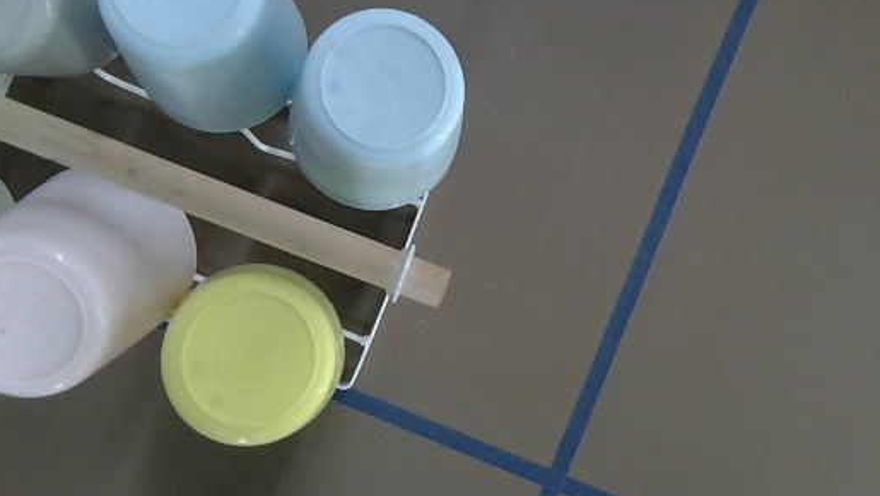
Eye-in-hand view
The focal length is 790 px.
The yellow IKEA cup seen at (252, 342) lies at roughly 10.3in from the camera.
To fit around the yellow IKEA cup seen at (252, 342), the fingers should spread 2.3in.
